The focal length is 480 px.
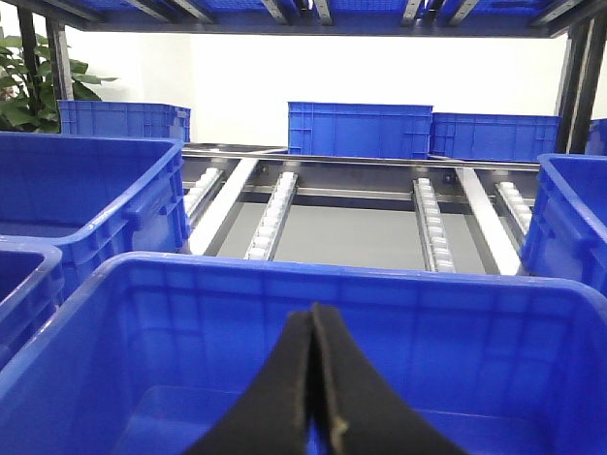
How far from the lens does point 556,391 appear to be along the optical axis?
1.439ft

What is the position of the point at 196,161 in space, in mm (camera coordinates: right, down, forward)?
(-251, -156, 1115)

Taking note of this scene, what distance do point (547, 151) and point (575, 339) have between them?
1530 mm

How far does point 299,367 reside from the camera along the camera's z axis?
0.285 feet

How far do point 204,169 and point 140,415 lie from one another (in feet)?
2.35

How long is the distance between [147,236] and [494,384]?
1.466 ft

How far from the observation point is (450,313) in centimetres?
42.8

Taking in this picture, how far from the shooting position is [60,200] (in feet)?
2.64

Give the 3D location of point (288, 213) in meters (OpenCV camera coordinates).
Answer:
(-0.031, -0.029, 0.977)

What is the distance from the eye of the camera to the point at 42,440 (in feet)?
1.13

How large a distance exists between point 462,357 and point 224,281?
23.2cm

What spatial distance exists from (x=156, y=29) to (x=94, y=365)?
1.90 metres

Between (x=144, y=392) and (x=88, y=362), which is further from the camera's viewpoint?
(x=144, y=392)

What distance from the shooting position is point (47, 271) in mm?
427

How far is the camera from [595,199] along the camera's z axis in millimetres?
702

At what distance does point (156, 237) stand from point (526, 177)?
800 mm

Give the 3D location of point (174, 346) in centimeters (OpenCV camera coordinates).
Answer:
(-13.0, 11.9, 48.5)

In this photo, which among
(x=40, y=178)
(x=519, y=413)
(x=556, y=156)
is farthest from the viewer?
(x=40, y=178)

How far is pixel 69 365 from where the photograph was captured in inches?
14.70

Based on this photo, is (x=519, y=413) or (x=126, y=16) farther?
(x=126, y=16)

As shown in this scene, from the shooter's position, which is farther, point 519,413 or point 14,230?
point 14,230

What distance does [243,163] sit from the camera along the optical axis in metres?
1.08

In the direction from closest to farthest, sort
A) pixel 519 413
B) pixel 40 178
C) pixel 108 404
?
1. pixel 108 404
2. pixel 519 413
3. pixel 40 178
